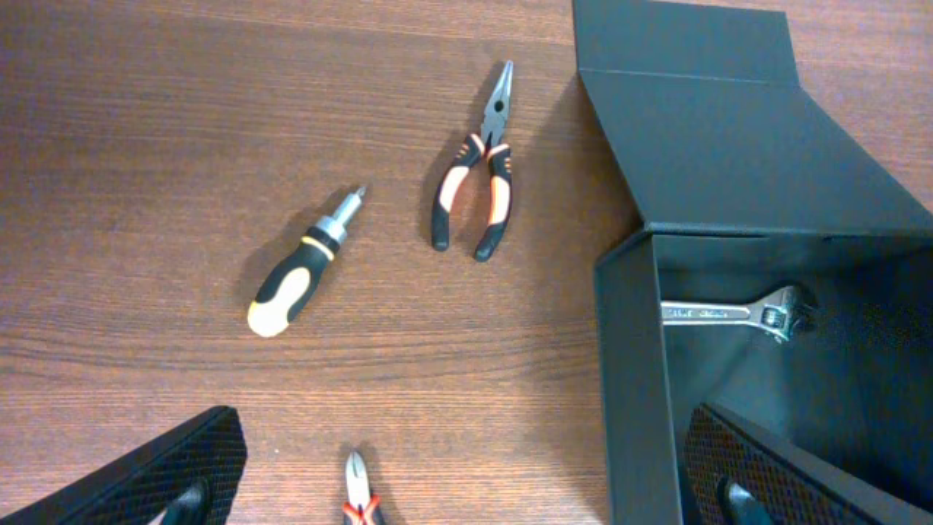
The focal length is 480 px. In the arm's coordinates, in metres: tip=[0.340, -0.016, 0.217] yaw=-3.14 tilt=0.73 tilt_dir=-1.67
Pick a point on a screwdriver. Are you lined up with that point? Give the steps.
Screwdriver: at (286, 290)
Spot straight below the gripper: (430, 406)
Error right in the picture ≈ -0.092 m
Error up in the picture ≈ 0.067 m
Picture right, in the arm's axes = (cos(yaw), sin(yaw)) = (cos(-3.14), sin(-3.14)) = (-1.000, -0.002)
Picture up, in the arm's axes = (-sin(yaw), cos(yaw)) = (0.002, -1.000)
Move = error right · picture right + error up · picture up = -0.092 · (-1.000, -0.002) + 0.067 · (0.002, -1.000) = (0.092, -0.067) m
Goal = tip + move = (0.340, -0.016) + (0.092, -0.067) = (0.432, -0.083) m
Distance to move = √(0.092² + (-0.067)²) = 0.114 m
Lined up (within 0.02 m)? 0.114 ≥ 0.02, so no
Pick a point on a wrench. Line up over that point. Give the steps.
Wrench: at (779, 314)
Spot straight below the gripper: (430, 406)
Error right in the picture ≈ 0.256 m
Error up in the picture ≈ 0.068 m
Picture right, in the arm's axes = (cos(yaw), sin(yaw)) = (cos(-3.14), sin(-3.14)) = (-1.000, -0.002)
Picture up, in the arm's axes = (-sin(yaw), cos(yaw)) = (0.002, -1.000)
Move = error right · picture right + error up · picture up = 0.256 · (-1.000, -0.002) + 0.068 · (0.002, -1.000) = (-0.256, -0.069) m
Goal = tip + move = (0.340, -0.016) + (-0.256, -0.069) = (0.084, -0.085) m
Distance to move = √((-0.256)² + (-0.069)²) = 0.265 m
Lined up already (within 0.02 m)? 0.265 ≥ 0.02, so no
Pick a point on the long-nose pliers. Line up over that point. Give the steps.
Long-nose pliers: at (484, 145)
Spot straight below the gripper: (430, 406)
Error right in the picture ≈ 0.033 m
Error up in the picture ≈ 0.185 m
Picture right, in the arm's axes = (cos(yaw), sin(yaw)) = (cos(-3.14), sin(-3.14)) = (-1.000, -0.002)
Picture up, in the arm's axes = (-sin(yaw), cos(yaw)) = (0.002, -1.000)
Move = error right · picture right + error up · picture up = 0.033 · (-1.000, -0.002) + 0.185 · (0.002, -1.000) = (-0.033, -0.185) m
Goal = tip + move = (0.340, -0.016) + (-0.033, -0.185) = (0.307, -0.201) m
Distance to move = √((-0.033)² + (-0.185)²) = 0.188 m
Lined up already (within 0.02 m)? 0.188 ≥ 0.02, so no
